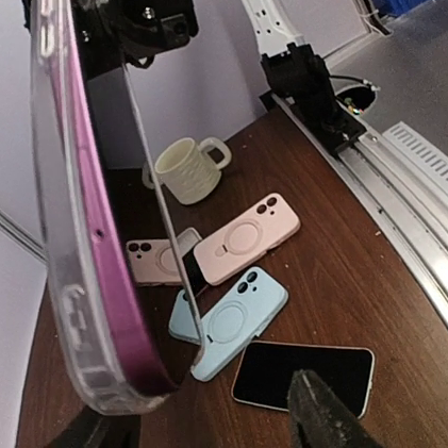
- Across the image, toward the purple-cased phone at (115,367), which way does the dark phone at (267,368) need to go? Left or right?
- Left.
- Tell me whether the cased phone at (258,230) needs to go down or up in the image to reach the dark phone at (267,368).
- Down.
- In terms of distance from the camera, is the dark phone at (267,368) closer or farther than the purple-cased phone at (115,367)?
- Farther.
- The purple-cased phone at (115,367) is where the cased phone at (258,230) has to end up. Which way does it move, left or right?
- Left.
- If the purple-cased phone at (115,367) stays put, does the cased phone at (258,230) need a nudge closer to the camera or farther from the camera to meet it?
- Closer.
